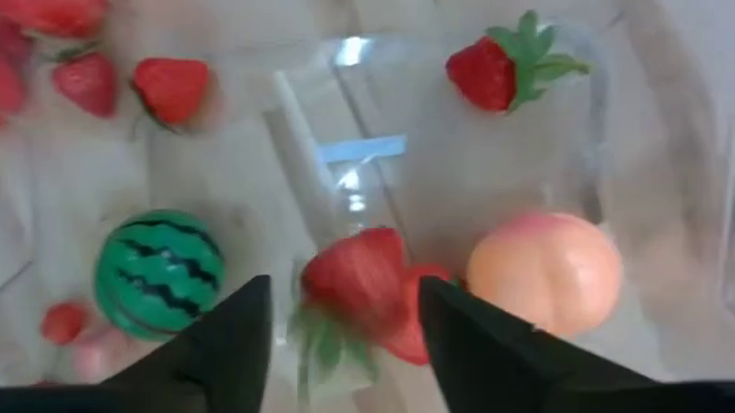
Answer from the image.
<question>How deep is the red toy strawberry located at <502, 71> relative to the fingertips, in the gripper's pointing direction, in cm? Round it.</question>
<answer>8 cm</answer>
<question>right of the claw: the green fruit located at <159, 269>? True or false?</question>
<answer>false</answer>
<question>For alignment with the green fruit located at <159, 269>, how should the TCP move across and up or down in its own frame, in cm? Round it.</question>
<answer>8 cm left / 3 cm down</answer>
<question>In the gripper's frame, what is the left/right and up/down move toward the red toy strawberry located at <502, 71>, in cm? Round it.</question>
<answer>6 cm right / 5 cm up</answer>
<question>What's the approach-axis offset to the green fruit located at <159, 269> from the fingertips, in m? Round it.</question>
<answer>0.07 m</answer>
